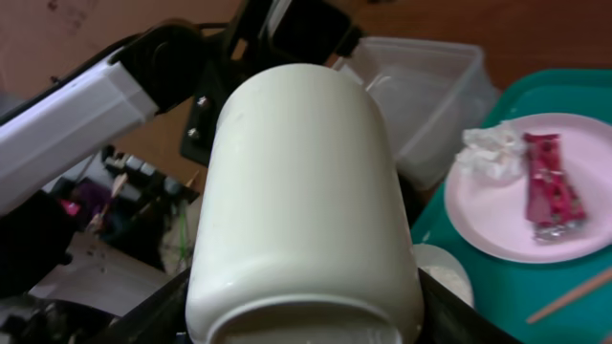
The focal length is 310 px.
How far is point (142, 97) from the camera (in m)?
0.252
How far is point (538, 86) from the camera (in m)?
0.409
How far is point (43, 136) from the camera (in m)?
0.249
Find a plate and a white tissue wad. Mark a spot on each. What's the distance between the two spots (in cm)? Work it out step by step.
Plate: pixel (485, 206), depth ≈ 38.1 cm
White tissue wad: pixel (491, 156), depth ≈ 36.7 cm
Gap across the image ≈ 6.2 cm
Depth gap = 38.1 - 36.7 = 1.4 cm
Total distance = √(gap across the image² + depth gap²) = √(6.2² + 1.4²) = 6.4 cm
